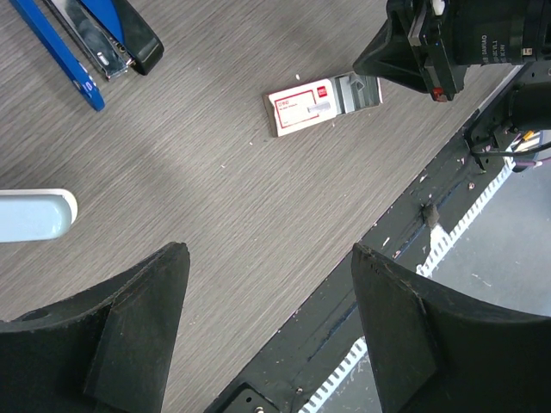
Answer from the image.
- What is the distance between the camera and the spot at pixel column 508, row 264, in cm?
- 54.5 cm
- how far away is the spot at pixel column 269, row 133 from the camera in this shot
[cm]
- 32.4 cm
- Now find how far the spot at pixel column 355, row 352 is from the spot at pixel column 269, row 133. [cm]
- 29.2 cm
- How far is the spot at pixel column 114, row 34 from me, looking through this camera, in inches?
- 9.1 in
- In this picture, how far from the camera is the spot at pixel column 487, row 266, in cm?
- 52.0 cm
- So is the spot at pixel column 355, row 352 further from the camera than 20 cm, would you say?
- yes
